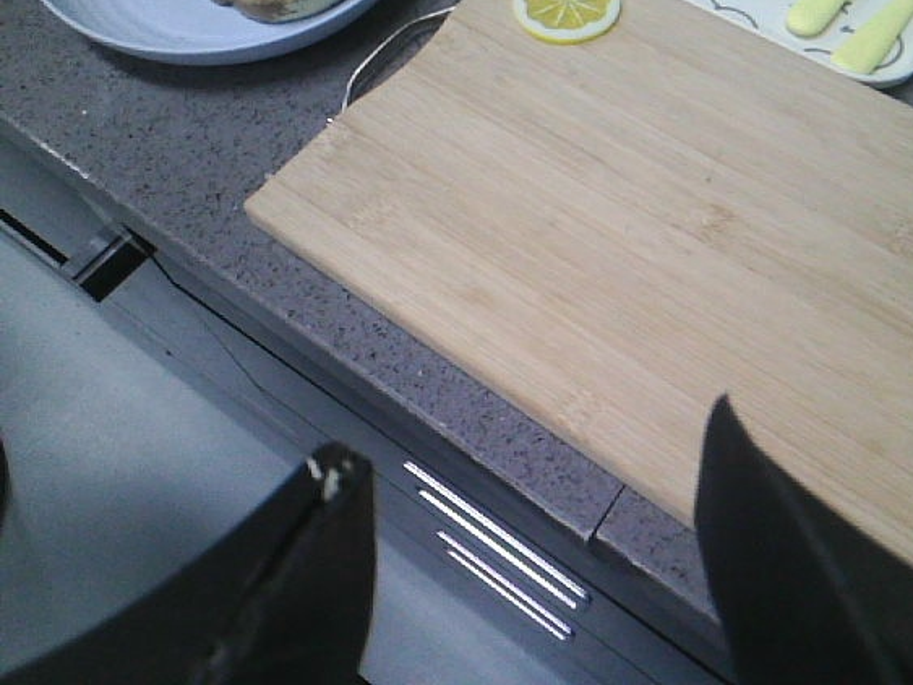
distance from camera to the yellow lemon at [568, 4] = 43 centimetres
